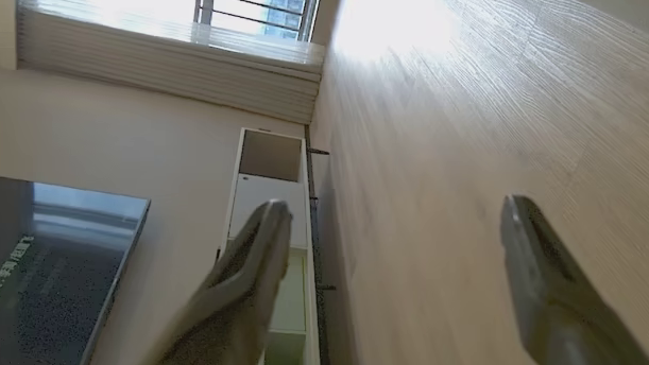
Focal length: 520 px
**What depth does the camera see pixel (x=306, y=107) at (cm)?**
roughly 373.5 centimeters

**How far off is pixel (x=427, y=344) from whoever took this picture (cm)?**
roughly 123.5 centimeters

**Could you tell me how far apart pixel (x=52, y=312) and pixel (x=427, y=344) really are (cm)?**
roughly 135.9 centimeters

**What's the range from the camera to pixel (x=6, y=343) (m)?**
roughly 1.830 meters

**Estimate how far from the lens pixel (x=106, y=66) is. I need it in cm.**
roughly 357.7 centimeters

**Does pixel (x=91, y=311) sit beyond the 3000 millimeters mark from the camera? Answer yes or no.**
no

